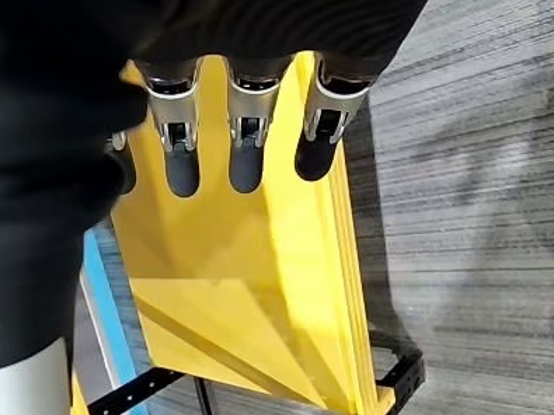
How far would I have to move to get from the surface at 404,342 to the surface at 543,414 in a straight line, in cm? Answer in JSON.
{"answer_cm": 18.8}
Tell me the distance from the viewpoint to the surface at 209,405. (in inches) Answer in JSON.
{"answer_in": 39.0}
